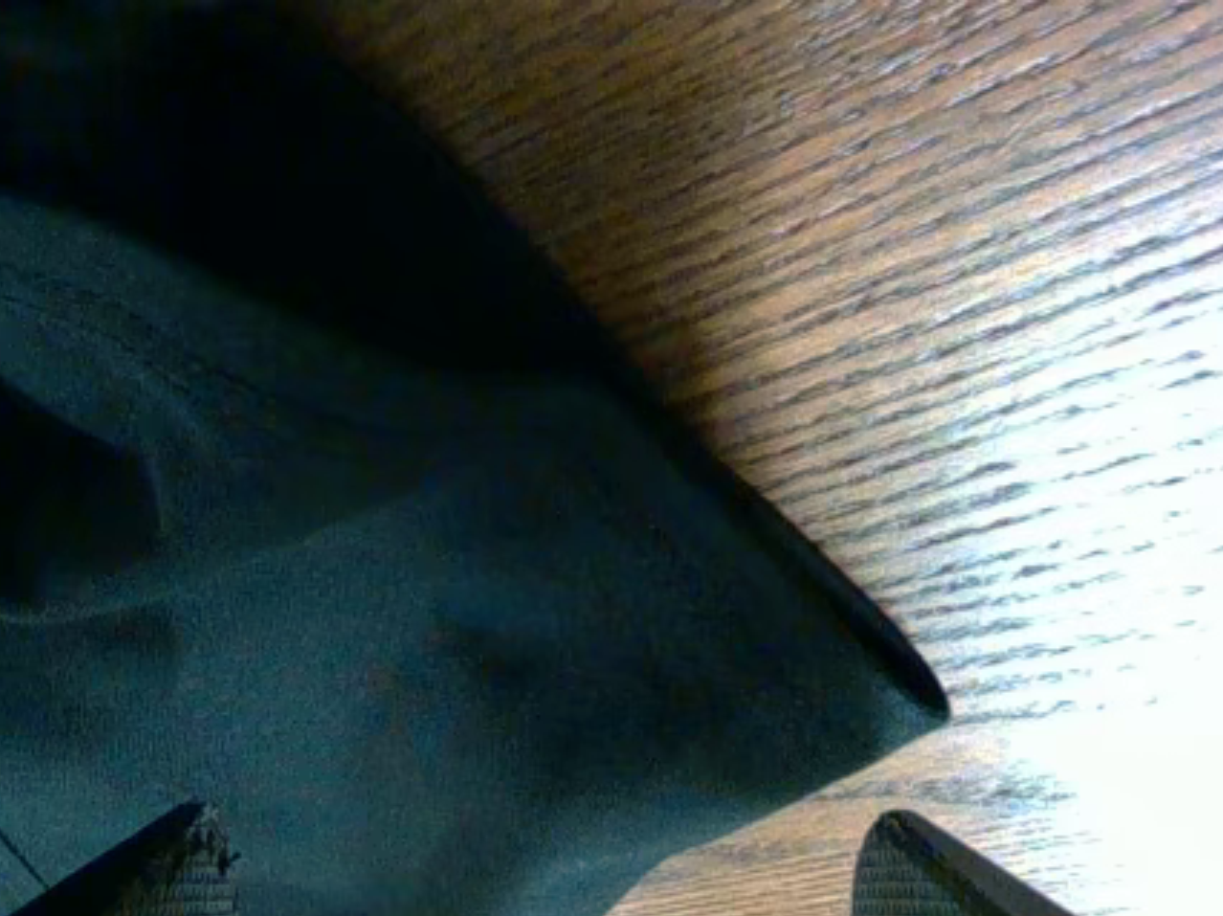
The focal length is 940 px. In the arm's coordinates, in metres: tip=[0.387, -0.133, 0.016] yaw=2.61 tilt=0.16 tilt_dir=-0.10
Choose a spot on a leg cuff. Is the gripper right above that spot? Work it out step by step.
Leg cuff: at (785, 647)
Where the gripper would land: (566, 724)
Gap right in the picture ≈ 0.025 m
Gap up in the picture ≈ 0.013 m
Picture right, in the arm's axes = (cos(yaw), sin(yaw)) = (cos(2.61), sin(2.61)) = (-0.862, 0.507)
Picture up, in the arm's axes = (-sin(yaw), cos(yaw)) = (-0.507, -0.862)
Move = gap right × picture right + gap up × picture up = 0.025 × (-0.862, 0.507) + 0.013 × (-0.507, -0.862) = (-0.028, 0.001) m
Goal = tip + move = (0.387, -0.133) + (-0.028, 0.001) = (0.359, -0.132) m
Length of the move = √((-0.028)² + 0.001²) = 0.028 m
Lined up (within 0.02 m)? 0.028 ≥ 0.02, so no
